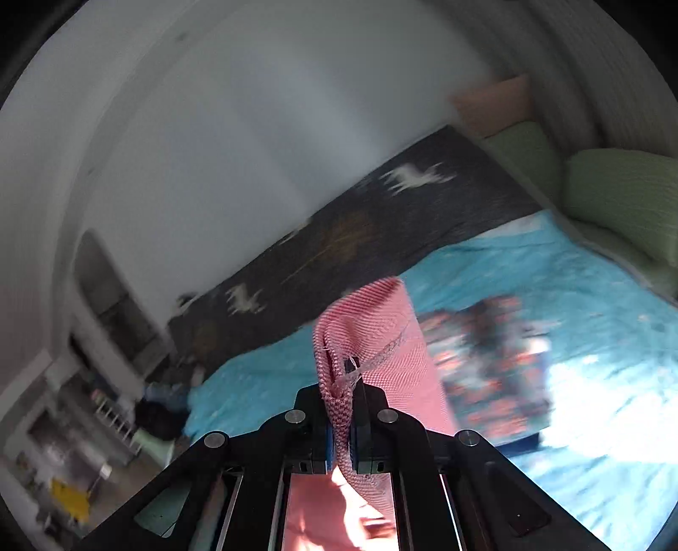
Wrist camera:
For this image, determine the depth of pixel (x=218, y=173). Use a full sentence. Answer: From the viewpoint of this photo, pixel (x=218, y=173) is 1.102 meters away.
Estimate the real-world distance between pixel (x=234, y=291) and pixel (x=290, y=365). Use a full sentence. Answer: Measured point to point, pixel (x=234, y=291) and pixel (x=290, y=365) are 0.607 meters apart.
From this vantage point, how far off is pixel (x=433, y=79)? Use a full sentence. Answer: The depth of pixel (x=433, y=79) is 0.858 meters.
